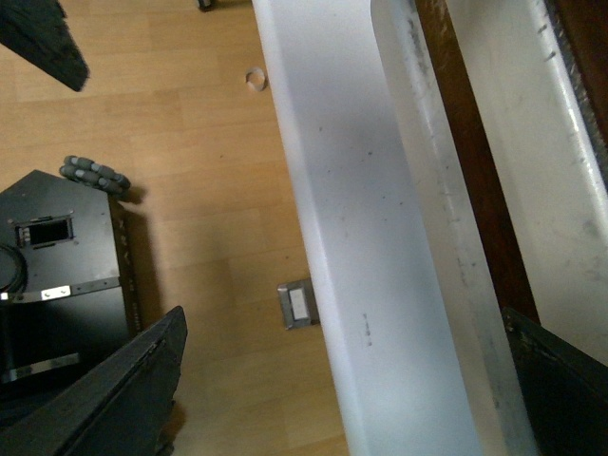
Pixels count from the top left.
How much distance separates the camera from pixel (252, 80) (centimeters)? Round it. Around 104 cm.
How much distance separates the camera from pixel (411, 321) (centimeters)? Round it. Around 24 cm.
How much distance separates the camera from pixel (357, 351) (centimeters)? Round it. Around 24 cm.
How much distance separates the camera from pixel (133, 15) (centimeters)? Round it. Around 103 cm.
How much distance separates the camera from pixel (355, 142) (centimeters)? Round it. Around 26 cm.
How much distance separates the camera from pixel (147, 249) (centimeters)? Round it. Around 94 cm.
